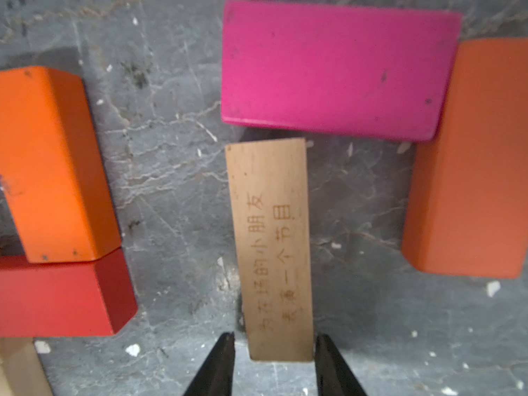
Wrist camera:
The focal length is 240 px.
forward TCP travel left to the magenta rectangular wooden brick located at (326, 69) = 14 millimetres
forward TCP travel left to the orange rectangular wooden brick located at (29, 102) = 20 millimetres
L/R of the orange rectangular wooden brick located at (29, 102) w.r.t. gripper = left
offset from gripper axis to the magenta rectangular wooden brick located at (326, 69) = right by 13 millimetres, up by 92 millimetres
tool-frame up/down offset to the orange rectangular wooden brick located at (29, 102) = up by 83 millimetres
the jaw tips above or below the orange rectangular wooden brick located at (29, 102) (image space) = below
